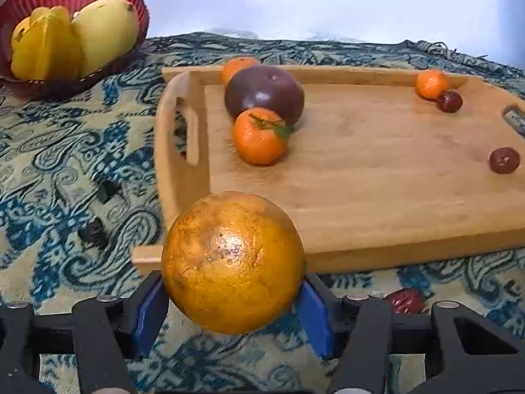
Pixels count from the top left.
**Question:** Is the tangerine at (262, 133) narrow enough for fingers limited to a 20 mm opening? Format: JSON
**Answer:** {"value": false}

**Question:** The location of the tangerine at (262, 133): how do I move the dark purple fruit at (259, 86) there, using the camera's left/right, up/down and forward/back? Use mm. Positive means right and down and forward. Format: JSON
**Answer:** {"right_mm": 0, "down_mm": 41, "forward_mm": -31}

